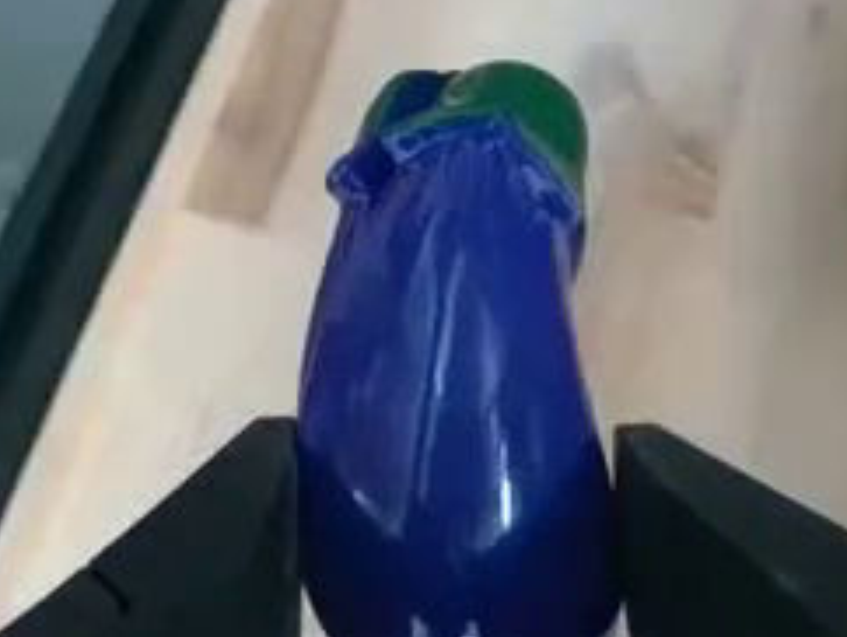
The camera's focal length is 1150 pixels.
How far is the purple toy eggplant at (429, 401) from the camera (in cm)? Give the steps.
Actual span ≈ 2.5 cm
Opposite edges: (300, 409), (583, 392)
Span in the image = √((583 - 300)² + (409 - 392)²) = 284 px
Depth = focal length × actual span / span in the image = 1150 × 2.5 / 284 = 10.1 cm
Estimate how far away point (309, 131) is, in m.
0.21
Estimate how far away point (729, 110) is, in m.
0.21
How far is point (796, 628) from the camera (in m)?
0.07
